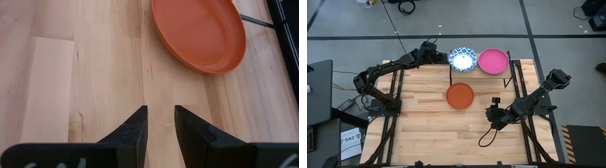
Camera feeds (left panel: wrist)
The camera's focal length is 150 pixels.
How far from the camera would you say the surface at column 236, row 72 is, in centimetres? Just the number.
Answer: 30.1
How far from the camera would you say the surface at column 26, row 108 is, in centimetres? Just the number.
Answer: 15.7
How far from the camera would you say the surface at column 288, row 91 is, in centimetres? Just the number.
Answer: 35.9
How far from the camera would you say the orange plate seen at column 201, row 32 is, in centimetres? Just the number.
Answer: 27.8
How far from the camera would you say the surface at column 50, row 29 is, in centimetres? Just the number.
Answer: 18.6
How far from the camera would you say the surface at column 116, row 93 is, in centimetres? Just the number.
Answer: 19.9
